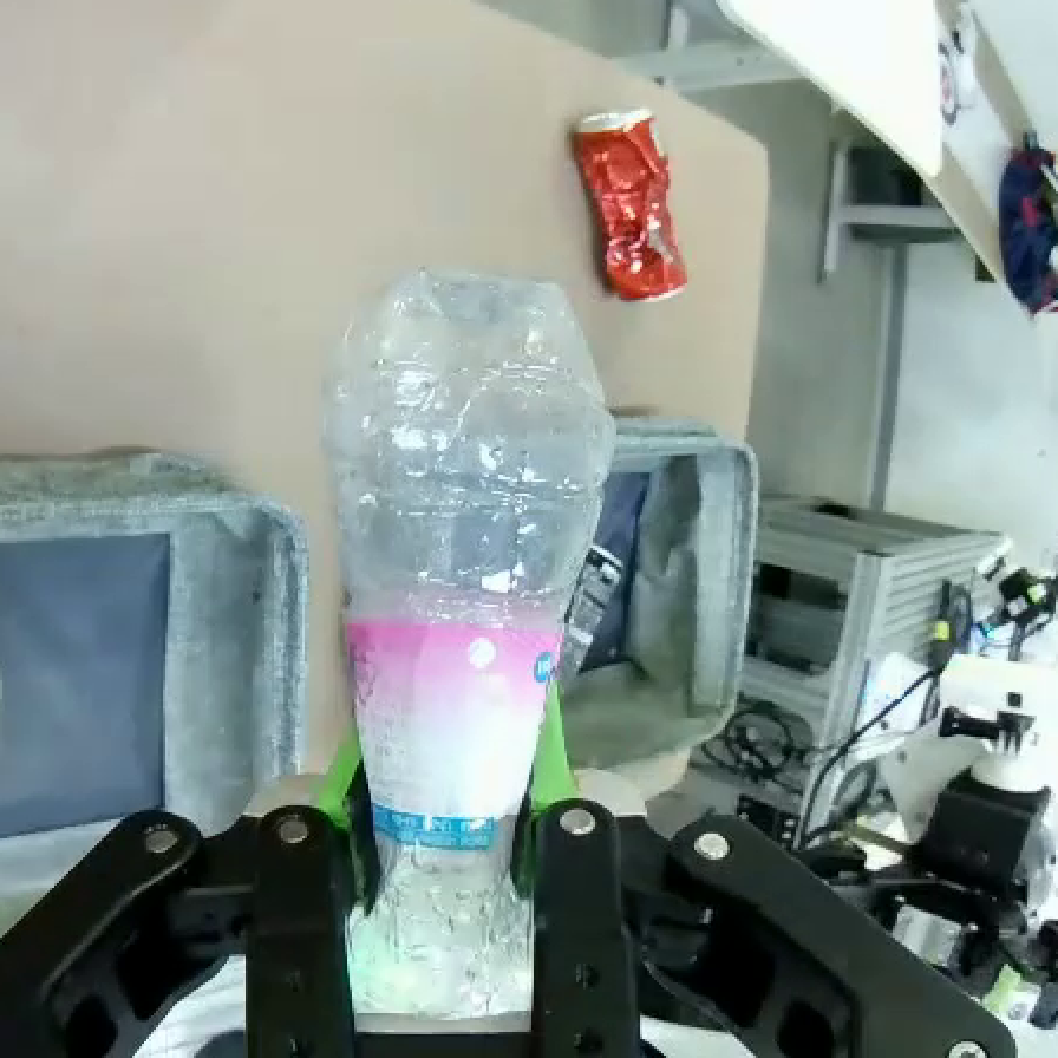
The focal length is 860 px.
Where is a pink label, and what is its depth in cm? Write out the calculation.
Pixel: (449, 697)
Endpoints: (358, 717), (537, 725)
Size in pixels = sqrt((537 - 358)**2 + (725 - 717)**2) = 179 px
Actual size ~ 2.5 cm
Distance = focal length * actual size / size in pixels = 860 * 2.5 / 179 = 12.0 cm
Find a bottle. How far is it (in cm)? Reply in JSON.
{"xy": [471, 430], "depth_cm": 11.1}
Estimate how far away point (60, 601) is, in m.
0.385
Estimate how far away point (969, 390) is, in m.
2.757
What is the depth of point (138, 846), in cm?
10.5
